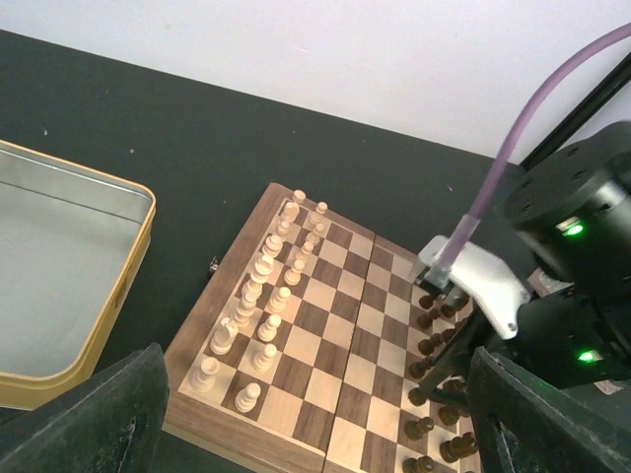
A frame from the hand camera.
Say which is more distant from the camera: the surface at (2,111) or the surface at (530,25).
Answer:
surface at (530,25)
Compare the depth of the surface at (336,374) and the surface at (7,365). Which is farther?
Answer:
surface at (336,374)
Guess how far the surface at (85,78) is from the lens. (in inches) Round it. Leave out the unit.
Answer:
20
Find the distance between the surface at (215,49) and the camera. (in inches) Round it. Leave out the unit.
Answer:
24
